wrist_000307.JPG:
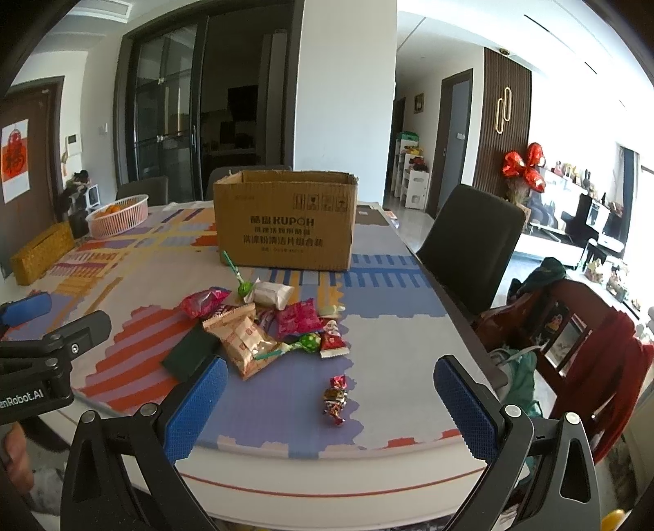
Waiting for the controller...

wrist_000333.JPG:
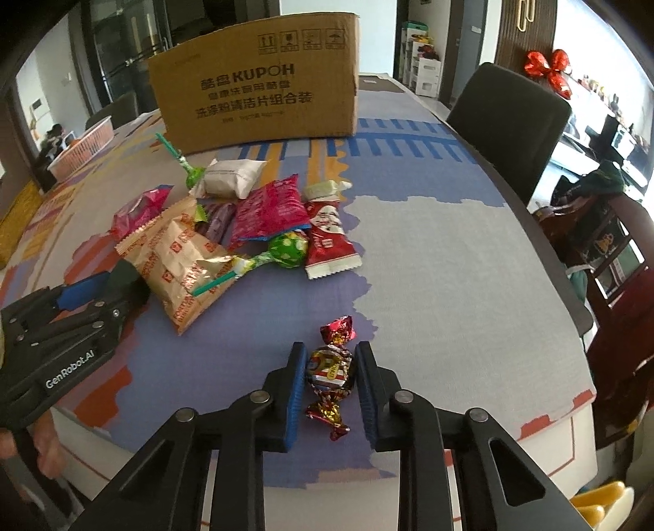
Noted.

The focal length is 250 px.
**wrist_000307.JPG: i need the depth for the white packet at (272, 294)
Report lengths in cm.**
33 centimeters

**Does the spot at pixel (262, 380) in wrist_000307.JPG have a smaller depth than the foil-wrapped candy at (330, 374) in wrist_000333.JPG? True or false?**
False

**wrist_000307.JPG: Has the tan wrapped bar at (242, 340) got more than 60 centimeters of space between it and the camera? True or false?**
False

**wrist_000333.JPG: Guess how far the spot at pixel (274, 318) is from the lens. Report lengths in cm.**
14 centimeters

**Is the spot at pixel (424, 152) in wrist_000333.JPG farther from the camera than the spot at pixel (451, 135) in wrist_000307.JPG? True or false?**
False

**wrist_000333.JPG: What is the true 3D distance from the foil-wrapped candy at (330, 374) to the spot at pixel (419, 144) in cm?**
27 centimeters

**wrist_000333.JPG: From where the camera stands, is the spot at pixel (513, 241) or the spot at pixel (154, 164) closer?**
The spot at pixel (513, 241)

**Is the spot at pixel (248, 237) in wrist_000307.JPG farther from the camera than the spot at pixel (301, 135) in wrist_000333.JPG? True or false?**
True

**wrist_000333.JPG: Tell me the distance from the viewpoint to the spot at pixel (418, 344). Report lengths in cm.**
13 centimeters

